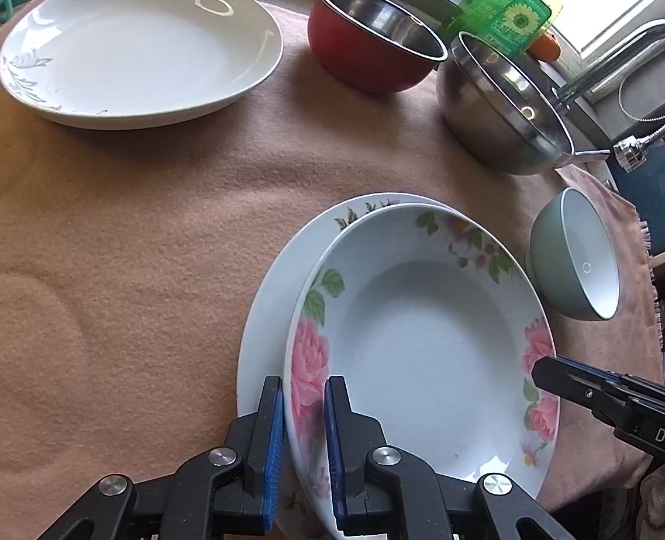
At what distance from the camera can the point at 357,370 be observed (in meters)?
0.152

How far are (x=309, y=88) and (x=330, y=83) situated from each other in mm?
22

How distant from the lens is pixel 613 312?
0.227 meters

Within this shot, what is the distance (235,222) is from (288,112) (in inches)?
3.49

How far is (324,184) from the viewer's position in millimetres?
200

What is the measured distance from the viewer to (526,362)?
0.191 meters

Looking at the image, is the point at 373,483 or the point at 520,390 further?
the point at 520,390

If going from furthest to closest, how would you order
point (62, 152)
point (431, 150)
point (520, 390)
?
1. point (431, 150)
2. point (520, 390)
3. point (62, 152)

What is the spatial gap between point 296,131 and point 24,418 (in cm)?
20.6

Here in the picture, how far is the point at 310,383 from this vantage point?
4.73 inches

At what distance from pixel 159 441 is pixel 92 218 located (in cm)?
10.3

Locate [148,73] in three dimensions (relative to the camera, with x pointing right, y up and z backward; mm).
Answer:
(-108, 122, -173)

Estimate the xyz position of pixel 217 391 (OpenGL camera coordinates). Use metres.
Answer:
(-0.047, -0.050, -0.136)

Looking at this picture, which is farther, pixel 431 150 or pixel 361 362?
pixel 431 150

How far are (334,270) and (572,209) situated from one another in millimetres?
241

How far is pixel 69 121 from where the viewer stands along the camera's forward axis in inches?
4.78

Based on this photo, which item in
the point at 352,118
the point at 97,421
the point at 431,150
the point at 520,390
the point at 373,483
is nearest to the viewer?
the point at 373,483

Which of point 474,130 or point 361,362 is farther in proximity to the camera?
point 474,130

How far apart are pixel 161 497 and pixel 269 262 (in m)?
0.120

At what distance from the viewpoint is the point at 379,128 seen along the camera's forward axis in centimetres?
24.1

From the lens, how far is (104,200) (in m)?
0.141

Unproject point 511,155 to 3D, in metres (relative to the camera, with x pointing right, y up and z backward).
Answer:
(0.141, 0.091, -0.247)

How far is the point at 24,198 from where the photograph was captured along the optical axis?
122 mm
